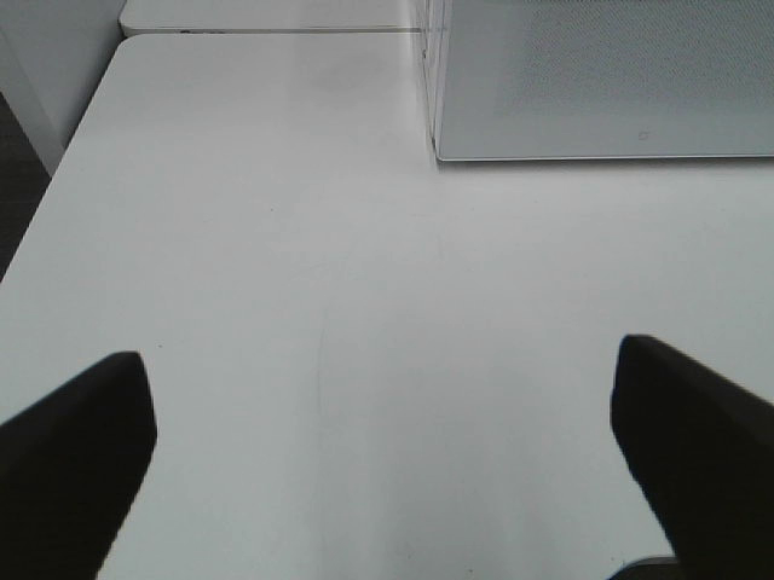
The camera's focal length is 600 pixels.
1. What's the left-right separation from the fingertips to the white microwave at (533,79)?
Right: 12.1 cm.
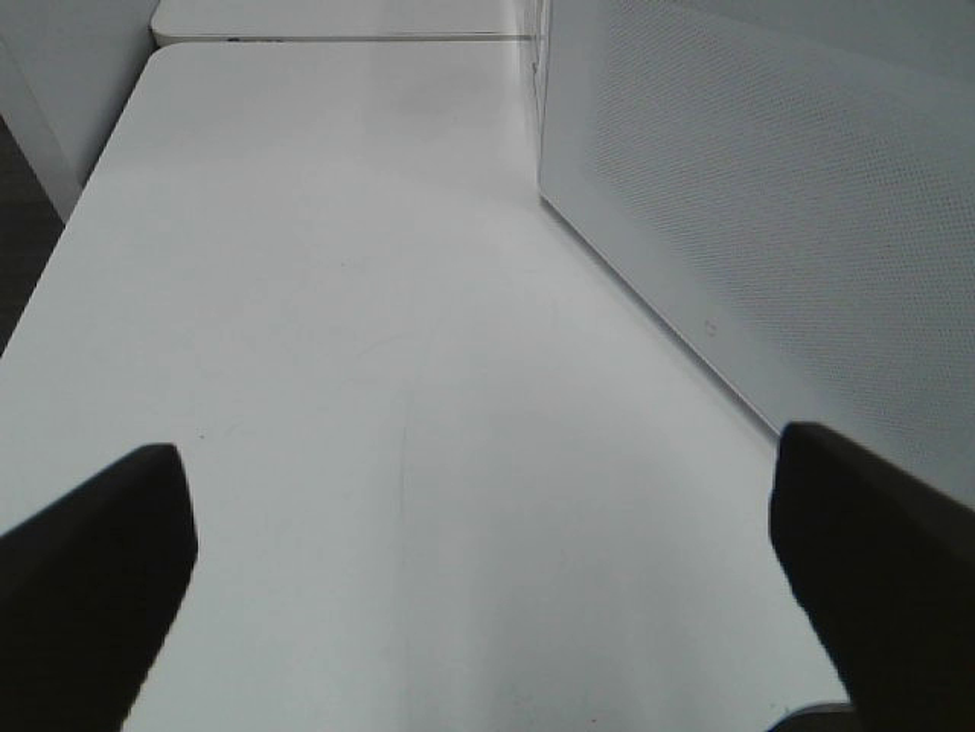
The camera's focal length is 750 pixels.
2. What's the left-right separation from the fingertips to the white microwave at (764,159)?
Right: 13.0 cm.
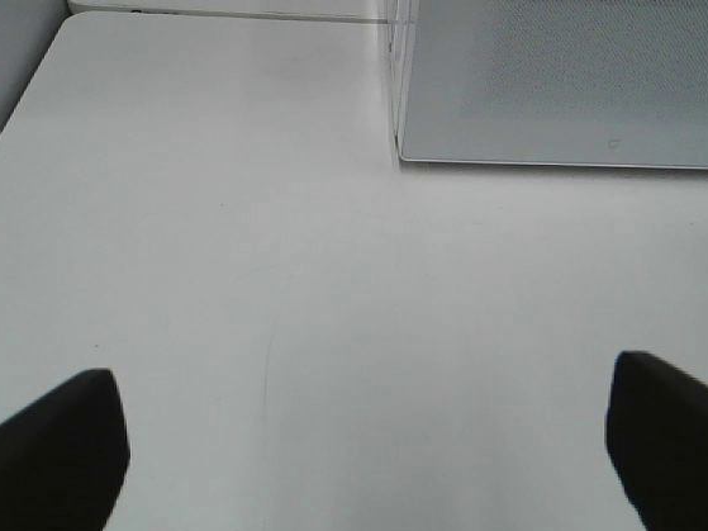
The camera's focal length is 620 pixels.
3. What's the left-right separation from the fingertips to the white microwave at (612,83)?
Right: 18.6 cm.
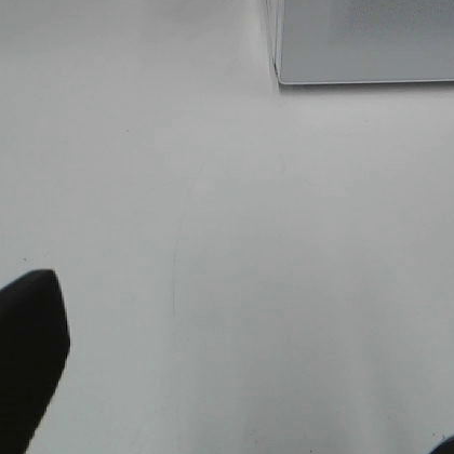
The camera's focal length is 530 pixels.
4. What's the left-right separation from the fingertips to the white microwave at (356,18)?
Right: 7.7 cm.
